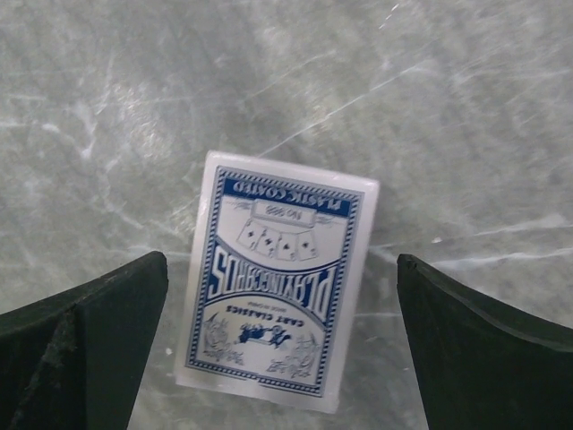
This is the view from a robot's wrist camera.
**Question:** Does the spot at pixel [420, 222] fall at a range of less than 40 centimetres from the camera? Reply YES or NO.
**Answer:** YES.

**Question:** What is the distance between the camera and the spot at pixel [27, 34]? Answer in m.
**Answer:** 0.164 metres.

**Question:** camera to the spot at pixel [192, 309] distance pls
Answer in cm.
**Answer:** 15.5 centimetres.

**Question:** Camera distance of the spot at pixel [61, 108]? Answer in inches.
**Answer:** 6.6 inches.

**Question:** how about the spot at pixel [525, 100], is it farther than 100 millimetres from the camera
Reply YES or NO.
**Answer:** YES.

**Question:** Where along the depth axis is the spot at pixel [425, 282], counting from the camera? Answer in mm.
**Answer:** 114 millimetres.

